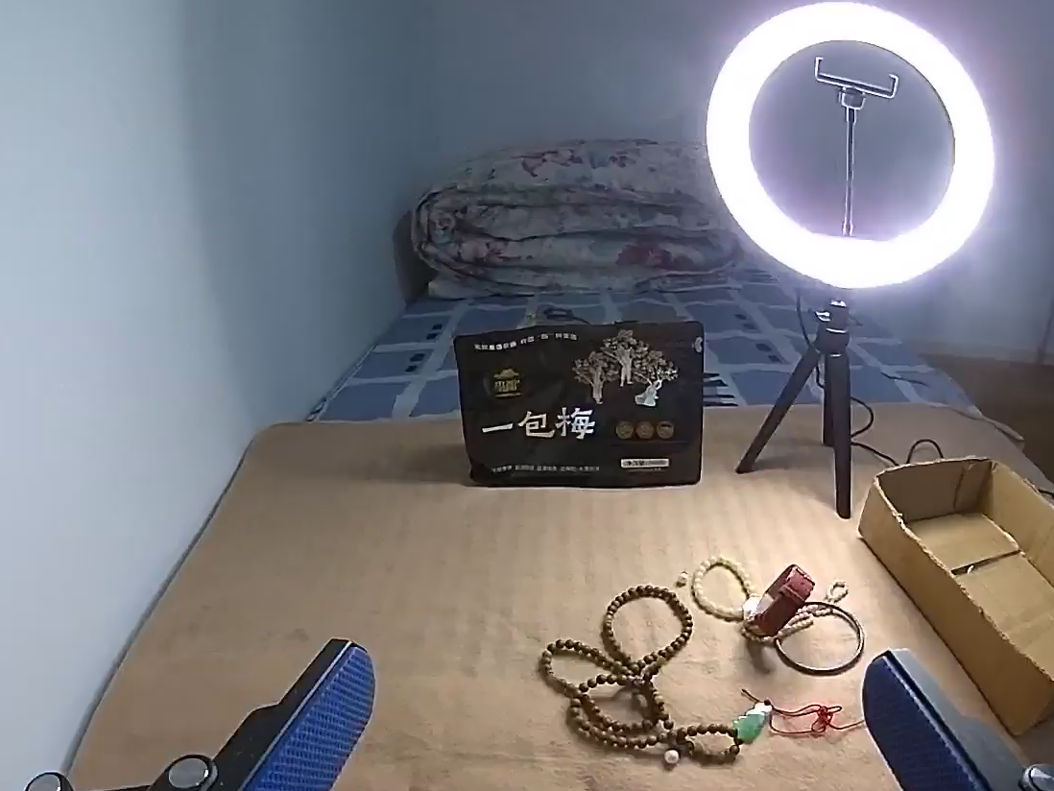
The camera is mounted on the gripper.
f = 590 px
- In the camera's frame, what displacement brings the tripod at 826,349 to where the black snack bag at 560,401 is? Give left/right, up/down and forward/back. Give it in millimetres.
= left: 253, down: 48, forward: 41
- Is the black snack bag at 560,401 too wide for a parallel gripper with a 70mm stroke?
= yep
